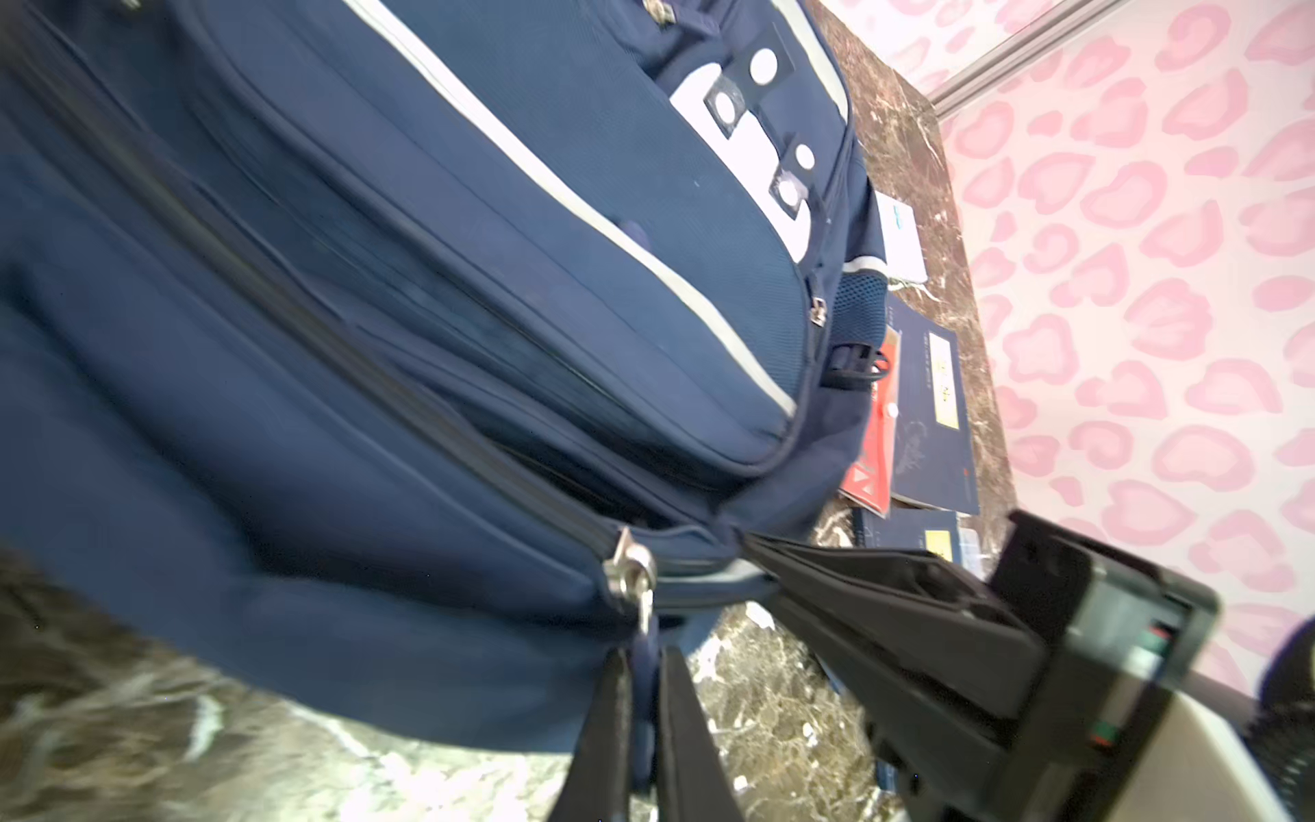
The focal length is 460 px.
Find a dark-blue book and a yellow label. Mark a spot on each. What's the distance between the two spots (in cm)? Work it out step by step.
Dark-blue book: at (933, 481), depth: about 42.7 cm
Yellow label: at (938, 346), depth: about 48.6 cm
Offset across the image: about 13.2 cm
Depth offset = 48.6 - 42.7 = 5.9 cm
Distance = sqrt(offset across the image^2 + depth offset^2) = sqrt(13.2^2 + 5.9^2) = 14.5 cm
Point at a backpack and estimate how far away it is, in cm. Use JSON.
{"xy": [445, 278], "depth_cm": 12.1}
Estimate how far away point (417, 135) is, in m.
0.118
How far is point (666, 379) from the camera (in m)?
0.150
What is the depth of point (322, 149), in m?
0.107
